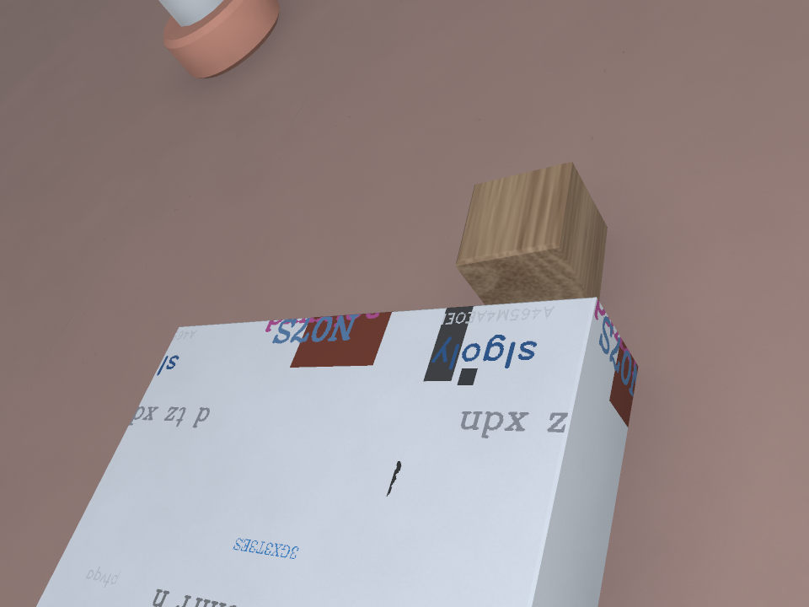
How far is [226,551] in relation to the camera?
246 millimetres

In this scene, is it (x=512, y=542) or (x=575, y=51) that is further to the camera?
(x=575, y=51)

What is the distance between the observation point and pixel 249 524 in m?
0.248

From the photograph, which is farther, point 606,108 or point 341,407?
point 606,108

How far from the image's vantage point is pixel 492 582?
196 mm

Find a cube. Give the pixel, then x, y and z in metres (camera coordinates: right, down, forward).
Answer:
(533, 239), at (0.041, -0.021, 0.260)

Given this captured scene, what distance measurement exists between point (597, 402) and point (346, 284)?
0.157 metres

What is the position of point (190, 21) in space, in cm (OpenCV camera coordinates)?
(-14.5, -19.2, 55.6)

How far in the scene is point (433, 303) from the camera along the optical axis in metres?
0.323

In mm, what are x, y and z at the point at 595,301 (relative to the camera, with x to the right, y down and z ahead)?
(54, -1, 231)

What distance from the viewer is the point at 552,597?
0.646ft

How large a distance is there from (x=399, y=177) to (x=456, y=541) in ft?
0.706

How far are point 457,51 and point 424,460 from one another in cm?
26.5

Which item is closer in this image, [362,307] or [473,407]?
[473,407]

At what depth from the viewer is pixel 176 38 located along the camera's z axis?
557 mm

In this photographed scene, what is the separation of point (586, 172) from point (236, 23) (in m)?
0.320

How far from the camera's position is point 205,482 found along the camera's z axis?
269 millimetres

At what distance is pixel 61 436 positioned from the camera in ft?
1.328
